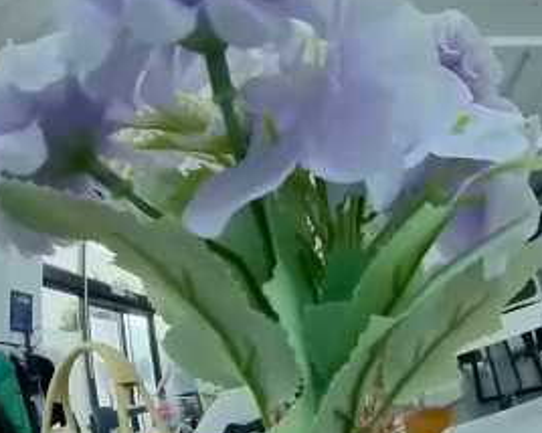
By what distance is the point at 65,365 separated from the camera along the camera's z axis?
10.52 inches

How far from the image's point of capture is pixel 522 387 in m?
1.675

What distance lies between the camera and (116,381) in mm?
214

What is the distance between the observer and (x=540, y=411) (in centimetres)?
63.3

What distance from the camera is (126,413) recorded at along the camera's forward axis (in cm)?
19.7
